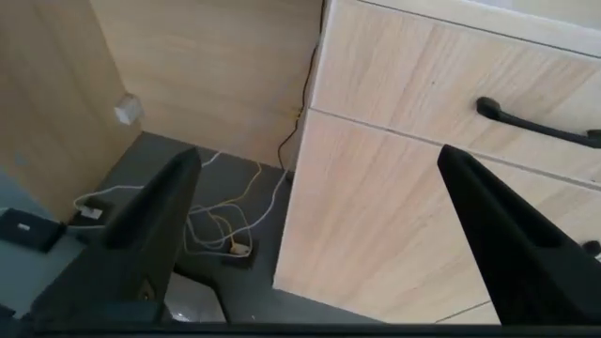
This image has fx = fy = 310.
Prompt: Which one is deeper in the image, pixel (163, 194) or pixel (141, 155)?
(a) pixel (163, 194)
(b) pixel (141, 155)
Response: b

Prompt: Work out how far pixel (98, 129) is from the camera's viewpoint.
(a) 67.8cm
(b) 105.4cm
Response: b

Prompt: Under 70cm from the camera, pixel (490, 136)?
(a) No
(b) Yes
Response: b

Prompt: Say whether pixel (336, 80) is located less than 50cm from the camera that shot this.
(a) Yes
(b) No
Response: a

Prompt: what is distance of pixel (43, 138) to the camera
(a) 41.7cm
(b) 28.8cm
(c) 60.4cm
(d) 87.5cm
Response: d

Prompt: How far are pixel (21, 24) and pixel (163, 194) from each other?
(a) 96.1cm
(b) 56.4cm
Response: a

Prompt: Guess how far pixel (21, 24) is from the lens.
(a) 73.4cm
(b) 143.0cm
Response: a

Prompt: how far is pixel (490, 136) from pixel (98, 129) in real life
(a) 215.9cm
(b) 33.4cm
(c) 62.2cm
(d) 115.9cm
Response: d

